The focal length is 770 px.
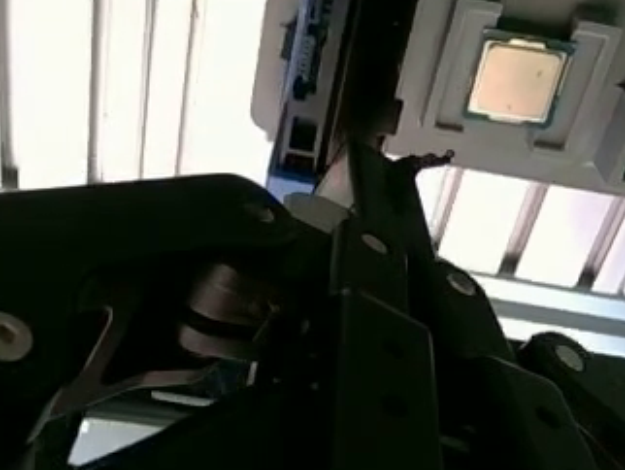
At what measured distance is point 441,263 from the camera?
4.88 inches

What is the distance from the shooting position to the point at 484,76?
0.30 meters

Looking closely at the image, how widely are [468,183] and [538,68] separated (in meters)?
0.07

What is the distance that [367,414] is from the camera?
0.08m

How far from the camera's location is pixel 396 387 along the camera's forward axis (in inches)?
3.39

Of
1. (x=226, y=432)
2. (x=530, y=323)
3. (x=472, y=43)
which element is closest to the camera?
(x=226, y=432)

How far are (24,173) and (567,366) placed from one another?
0.29m

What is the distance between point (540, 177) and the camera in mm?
335

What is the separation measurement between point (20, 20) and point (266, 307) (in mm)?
253

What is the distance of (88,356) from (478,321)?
5.5 centimetres

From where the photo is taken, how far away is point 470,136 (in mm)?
323

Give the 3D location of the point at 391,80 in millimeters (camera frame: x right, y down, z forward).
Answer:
(16, -32, 161)

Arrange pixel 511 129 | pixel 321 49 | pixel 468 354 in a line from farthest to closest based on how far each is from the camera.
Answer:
pixel 511 129, pixel 321 49, pixel 468 354

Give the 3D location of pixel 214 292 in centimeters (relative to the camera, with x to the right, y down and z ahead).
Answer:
(-1.4, 0.8, 10.6)

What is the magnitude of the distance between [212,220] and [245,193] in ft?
0.03

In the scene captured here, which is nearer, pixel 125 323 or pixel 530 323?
pixel 125 323

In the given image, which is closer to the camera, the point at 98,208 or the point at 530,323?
the point at 98,208

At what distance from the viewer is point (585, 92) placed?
1.000 ft

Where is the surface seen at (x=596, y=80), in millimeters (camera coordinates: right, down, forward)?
(112, -61, 302)

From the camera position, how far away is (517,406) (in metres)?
0.09

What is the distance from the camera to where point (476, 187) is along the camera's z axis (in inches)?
13.61

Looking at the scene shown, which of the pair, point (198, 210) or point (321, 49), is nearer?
point (198, 210)

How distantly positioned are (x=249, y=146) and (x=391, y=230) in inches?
8.69
